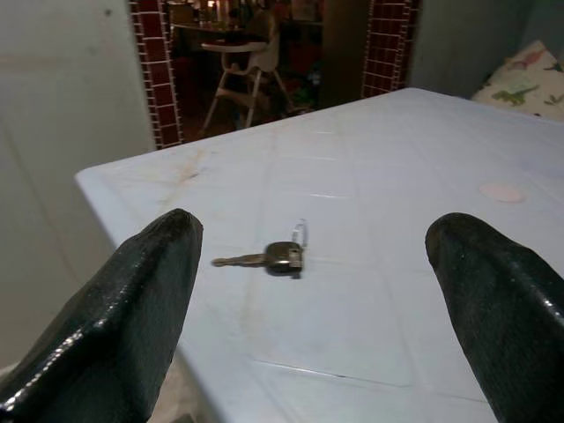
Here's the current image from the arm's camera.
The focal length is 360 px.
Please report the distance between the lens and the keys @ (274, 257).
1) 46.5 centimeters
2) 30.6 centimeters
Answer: 2
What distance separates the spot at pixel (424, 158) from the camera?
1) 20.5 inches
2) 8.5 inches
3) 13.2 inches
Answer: 1
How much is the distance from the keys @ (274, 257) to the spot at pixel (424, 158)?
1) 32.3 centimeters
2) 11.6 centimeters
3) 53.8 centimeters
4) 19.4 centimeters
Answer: 1
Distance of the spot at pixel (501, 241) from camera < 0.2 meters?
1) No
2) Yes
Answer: 2
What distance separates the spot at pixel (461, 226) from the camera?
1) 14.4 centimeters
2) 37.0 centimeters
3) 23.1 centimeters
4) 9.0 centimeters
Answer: 4
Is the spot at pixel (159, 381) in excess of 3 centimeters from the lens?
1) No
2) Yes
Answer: 2
